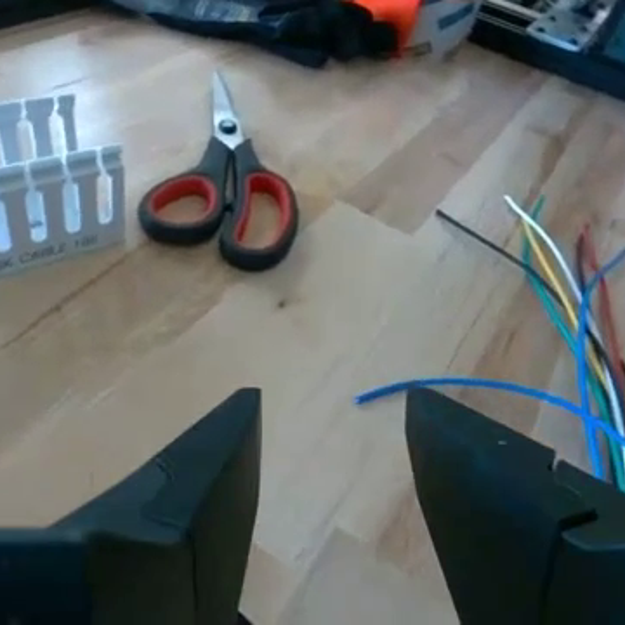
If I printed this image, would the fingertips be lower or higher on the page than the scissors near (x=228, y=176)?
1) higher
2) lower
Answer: 2
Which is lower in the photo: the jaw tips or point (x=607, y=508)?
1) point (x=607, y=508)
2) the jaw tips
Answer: 1
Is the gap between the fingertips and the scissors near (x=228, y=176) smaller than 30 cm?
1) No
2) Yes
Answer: 2
